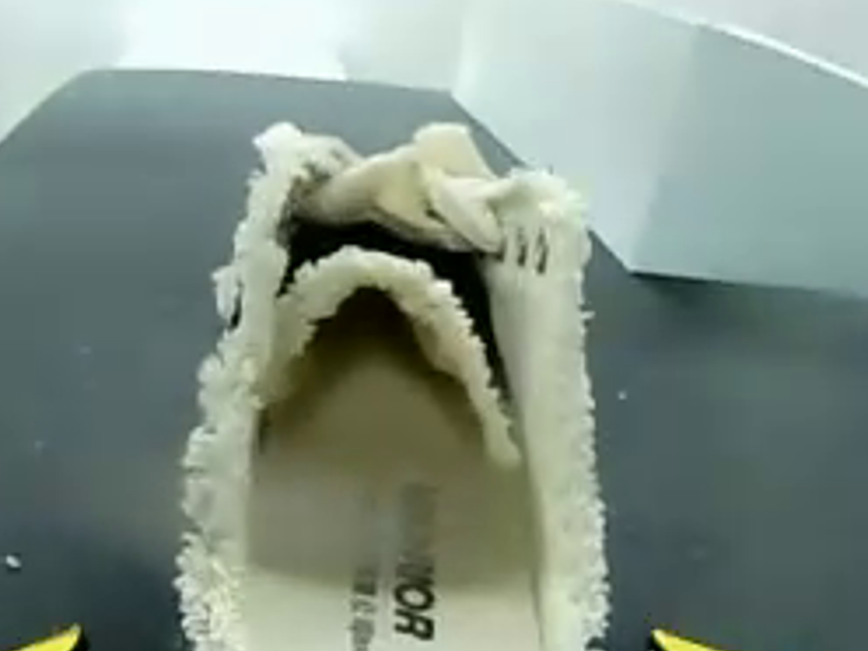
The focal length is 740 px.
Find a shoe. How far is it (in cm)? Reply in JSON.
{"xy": [390, 575], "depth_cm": 15.7}
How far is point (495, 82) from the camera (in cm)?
56.8
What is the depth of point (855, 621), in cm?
19.1
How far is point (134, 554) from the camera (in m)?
0.182
